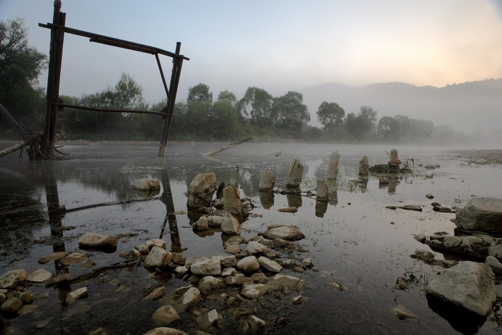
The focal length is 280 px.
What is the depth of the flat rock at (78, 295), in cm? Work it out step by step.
Edge pixels: (65, 299), (88, 290)
Physical span ≈ 29.8 cm
Apparent span = √((88 − 65)² + (299 − 290)²) = 25 px
Depth = focal length × physical span / apparent span = 280 × 29.8 / 25 = 333.8 cm
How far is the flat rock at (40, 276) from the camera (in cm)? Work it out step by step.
Edge pixels: (26, 279), (52, 274)
Physical span ≈ 35.7 cm
Apparent span = √((52 − 26)² + (279 − 274)²) = 26 px
Depth = focal length × physical span / apparent span = 280 × 35.7 / 26 = 384.5 cm
